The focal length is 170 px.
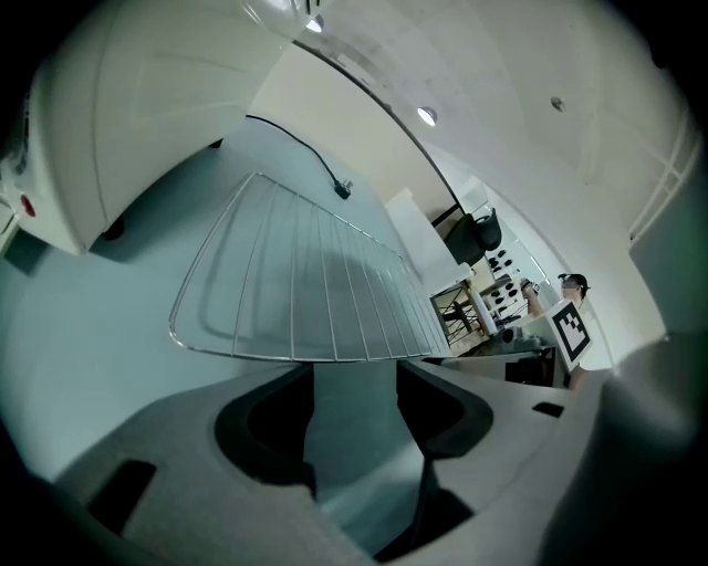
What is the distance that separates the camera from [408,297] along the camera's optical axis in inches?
11.12

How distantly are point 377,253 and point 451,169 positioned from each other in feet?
15.50

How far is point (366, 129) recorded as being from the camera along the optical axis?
45.9 centimetres

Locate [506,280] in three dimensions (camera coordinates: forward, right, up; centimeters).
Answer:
(209.7, 242.0, -0.6)

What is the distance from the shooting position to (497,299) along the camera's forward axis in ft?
11.10

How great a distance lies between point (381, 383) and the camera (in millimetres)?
137

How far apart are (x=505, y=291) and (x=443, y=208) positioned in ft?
13.56

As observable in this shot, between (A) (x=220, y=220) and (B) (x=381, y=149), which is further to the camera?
(B) (x=381, y=149)

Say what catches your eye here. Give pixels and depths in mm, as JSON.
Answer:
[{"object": "rack", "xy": [298, 289], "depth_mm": 138}]

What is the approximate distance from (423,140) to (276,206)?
20.046 ft

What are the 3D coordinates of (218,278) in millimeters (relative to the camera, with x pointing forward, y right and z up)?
(95, -91, 1)

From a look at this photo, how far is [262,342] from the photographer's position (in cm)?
9.8

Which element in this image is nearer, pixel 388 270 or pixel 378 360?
pixel 378 360

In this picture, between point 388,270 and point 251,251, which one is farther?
point 388,270

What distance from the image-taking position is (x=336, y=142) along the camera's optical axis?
48.2 centimetres

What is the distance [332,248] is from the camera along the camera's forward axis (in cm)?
20.7

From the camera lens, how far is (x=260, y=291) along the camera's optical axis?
113 millimetres

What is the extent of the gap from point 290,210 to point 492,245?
1199mm
